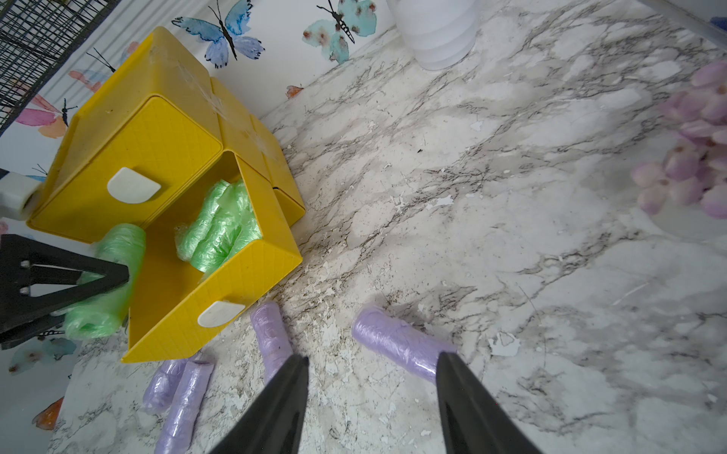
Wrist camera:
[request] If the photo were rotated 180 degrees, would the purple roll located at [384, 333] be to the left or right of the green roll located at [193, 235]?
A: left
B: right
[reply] A
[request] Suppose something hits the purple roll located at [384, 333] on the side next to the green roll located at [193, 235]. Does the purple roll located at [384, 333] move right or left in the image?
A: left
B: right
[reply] B
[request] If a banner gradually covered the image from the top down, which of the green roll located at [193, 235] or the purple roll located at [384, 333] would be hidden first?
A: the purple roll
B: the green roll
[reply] B
